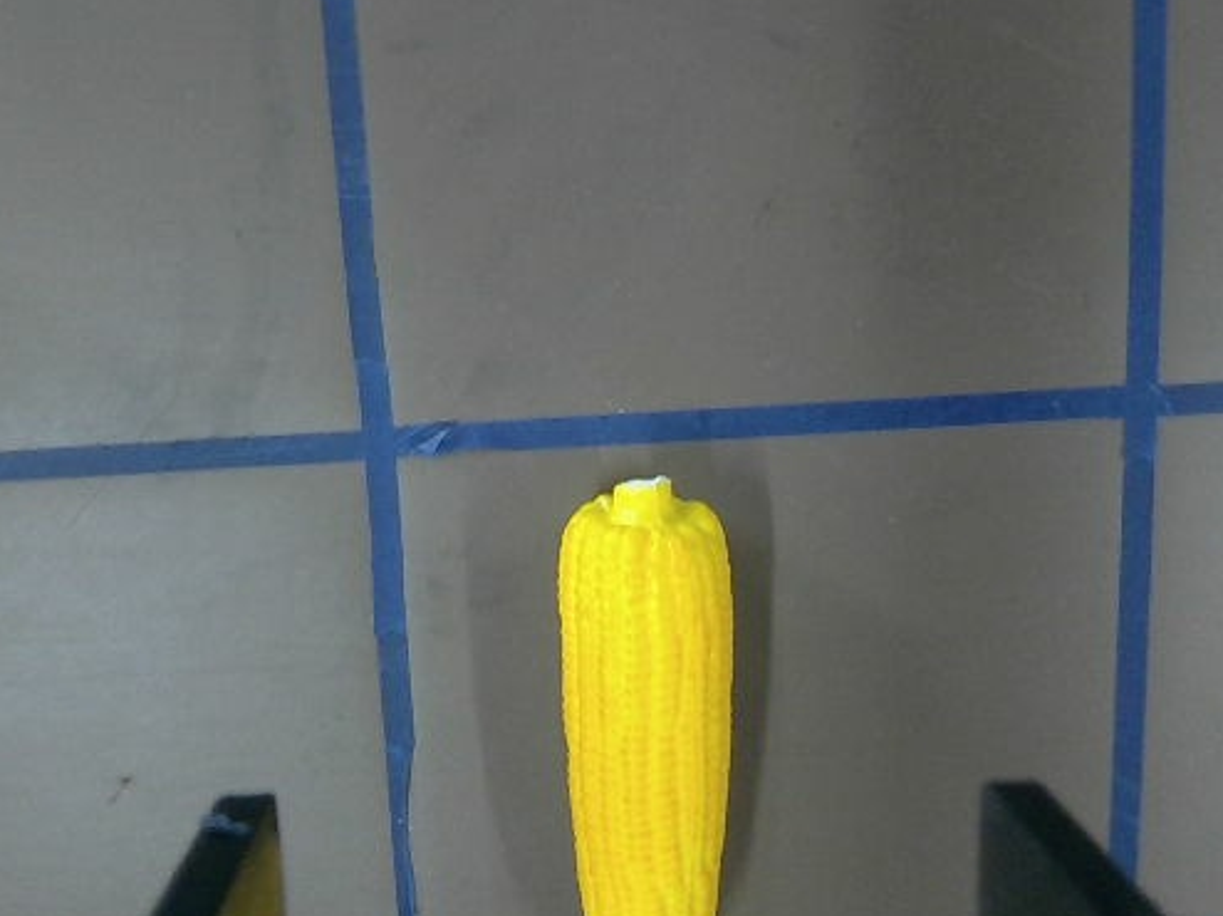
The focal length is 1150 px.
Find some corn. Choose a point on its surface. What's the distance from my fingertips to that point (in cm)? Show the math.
Where the fingertips would meet: at (623, 813), depth ~ 16.0 cm
Corn: at (644, 563), depth ~ 31.9 cm
Ahead = object depth - fingertip depth = 31.9 - 16.0 = 15.9 cm
Right of the fingertips ~ 1.8 cm
Down from the fingertips ~ -1.3 cm
Straight-line distance = sqrt(ahead**2 + right**2 + down**2) = sqrt(15.9**2 + 1.8**2 + (-1.3)**2) = 16.1 cm
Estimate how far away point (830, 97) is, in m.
0.337
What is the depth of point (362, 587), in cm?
36.6
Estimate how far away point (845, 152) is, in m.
0.339
